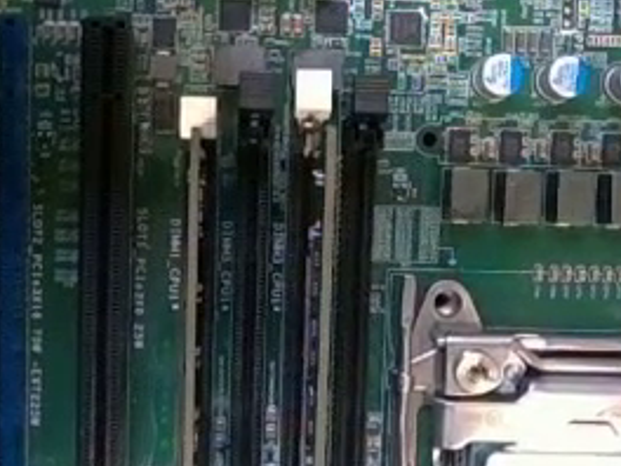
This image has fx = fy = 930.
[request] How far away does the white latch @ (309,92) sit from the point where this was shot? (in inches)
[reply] 6.5 inches.
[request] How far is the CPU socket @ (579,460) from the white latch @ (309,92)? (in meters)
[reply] roughly 0.090 meters
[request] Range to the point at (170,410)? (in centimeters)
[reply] Somewhere near 18.4 centimeters.
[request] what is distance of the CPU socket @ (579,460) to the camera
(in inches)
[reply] Somewhere near 7.3 inches.
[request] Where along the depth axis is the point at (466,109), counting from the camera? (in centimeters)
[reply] Maybe 18.6 centimeters.
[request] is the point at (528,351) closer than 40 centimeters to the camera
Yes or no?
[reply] Yes.
